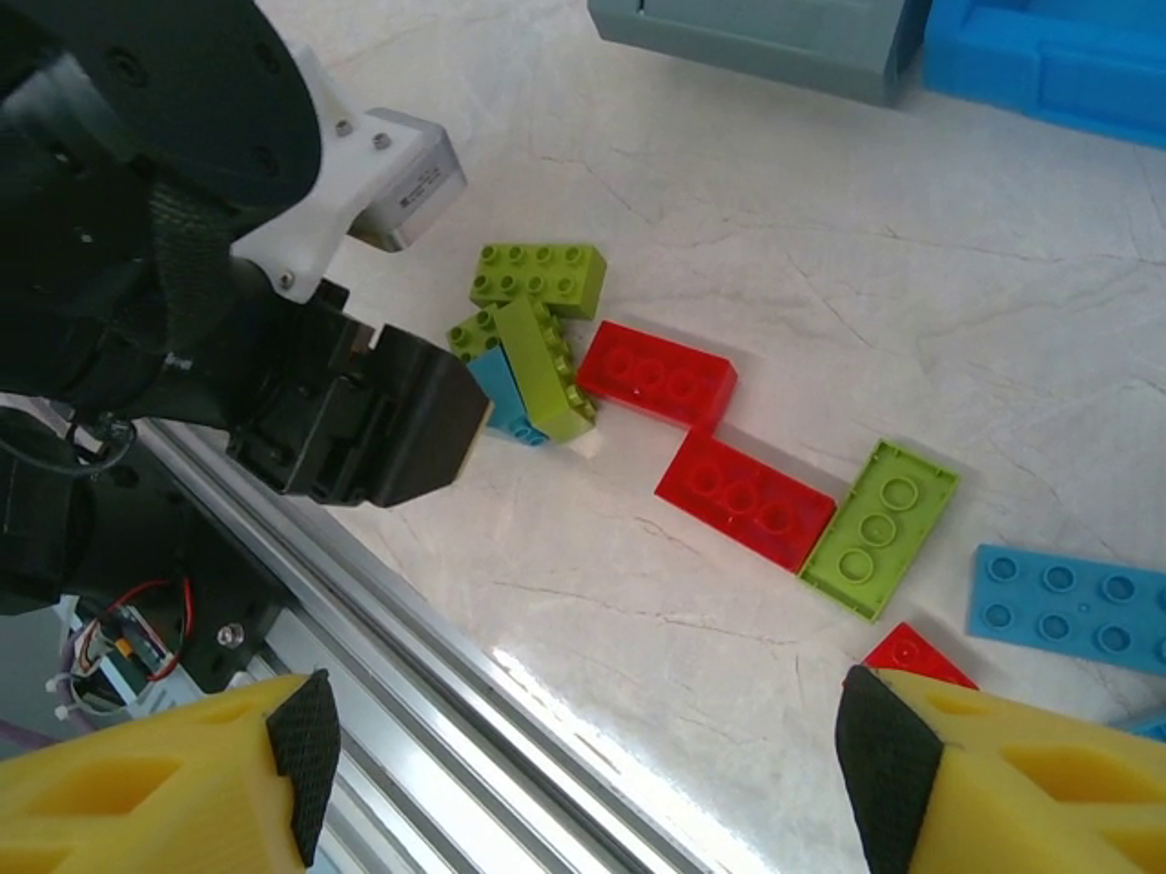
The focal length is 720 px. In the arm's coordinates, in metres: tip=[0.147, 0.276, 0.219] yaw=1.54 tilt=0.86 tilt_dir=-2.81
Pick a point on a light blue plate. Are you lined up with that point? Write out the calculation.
Light blue plate: pixel (1068, 607)
Spot straight below the gripper: (788, 689)
Error right in the picture ≈ 0.094 m
Error up in the picture ≈ 0.025 m
Picture right, in the arm's axes = (cos(yaw), sin(yaw)) = (cos(1.54), sin(1.54)) = (0.031, 1.000)
Picture up, in the arm's axes = (-sin(yaw), cos(yaw)) = (-1.000, 0.031)
Move = error right × picture right + error up × picture up = 0.094 × (0.031, 1.000) + 0.025 × (-1.000, 0.031) = (-0.022, 0.095) m
Goal = tip + move = (0.147, 0.276) + (-0.022, 0.095) = (0.125, 0.371) m
Distance to move = √((-0.022)² + 0.095²) = 0.098 m
Lined up (within 0.02 m)? 0.098 ≥ 0.02, so no
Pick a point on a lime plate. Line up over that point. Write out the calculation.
Lime plate: pixel (882, 528)
Spot straight below the gripper: (788, 689)
Error right in the picture ≈ 0.041 m
Error up in the picture ≈ 0.057 m
Picture right, in the arm's axes = (cos(yaw), sin(yaw)) = (cos(1.54), sin(1.54)) = (0.031, 1.000)
Picture up, in the arm's axes = (-sin(yaw), cos(yaw)) = (-1.000, 0.031)
Move = error right × picture right + error up × picture up = 0.041 × (0.031, 1.000) + 0.057 × (-1.000, 0.031) = (-0.056, 0.043) m
Goal = tip + move = (0.147, 0.276) + (-0.056, 0.043) = (0.091, 0.319) m
Distance to move = √((-0.056)² + 0.043²) = 0.071 m
Already lined up (within 0.02 m)? 0.071 ≥ 0.02, so no
